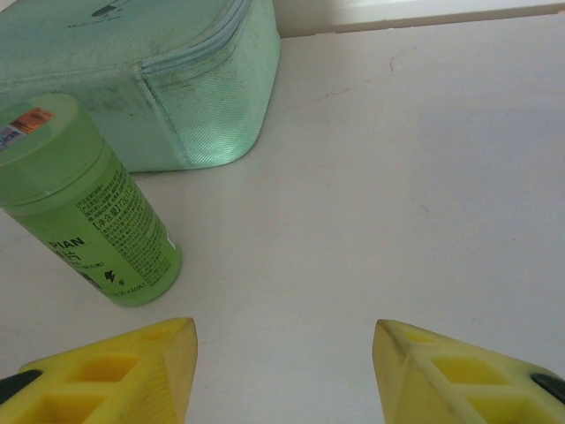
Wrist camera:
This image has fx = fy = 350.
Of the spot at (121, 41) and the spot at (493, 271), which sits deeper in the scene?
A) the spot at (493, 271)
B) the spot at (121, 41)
B
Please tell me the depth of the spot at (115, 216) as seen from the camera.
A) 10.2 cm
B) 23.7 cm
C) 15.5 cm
C
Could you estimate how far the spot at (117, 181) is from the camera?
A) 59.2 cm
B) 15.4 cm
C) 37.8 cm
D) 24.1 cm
B
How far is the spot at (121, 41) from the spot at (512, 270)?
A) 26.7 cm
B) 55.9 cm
A
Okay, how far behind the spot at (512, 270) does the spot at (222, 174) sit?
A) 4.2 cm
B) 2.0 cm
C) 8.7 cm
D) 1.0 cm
C
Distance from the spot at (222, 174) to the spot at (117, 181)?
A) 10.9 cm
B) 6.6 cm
A
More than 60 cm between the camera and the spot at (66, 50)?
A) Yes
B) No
B
